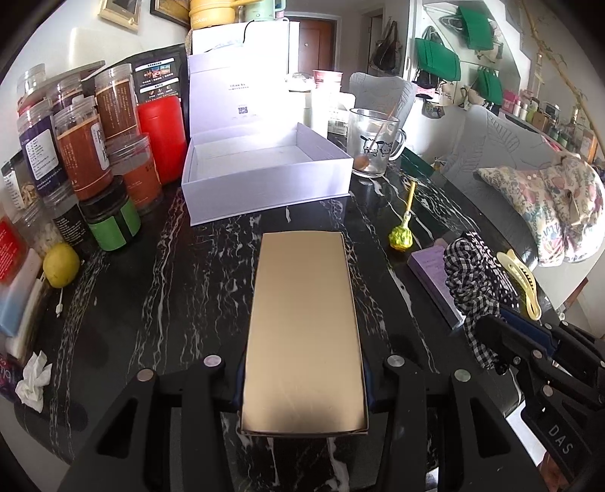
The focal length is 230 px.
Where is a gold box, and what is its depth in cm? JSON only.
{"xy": [303, 383], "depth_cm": 7.3}
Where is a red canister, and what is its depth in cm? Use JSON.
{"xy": [160, 117], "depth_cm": 26.6}
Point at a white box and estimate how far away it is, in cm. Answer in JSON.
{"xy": [240, 185], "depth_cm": 25.7}
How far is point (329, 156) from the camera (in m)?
0.34
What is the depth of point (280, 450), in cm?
11.3
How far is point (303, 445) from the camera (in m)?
0.12
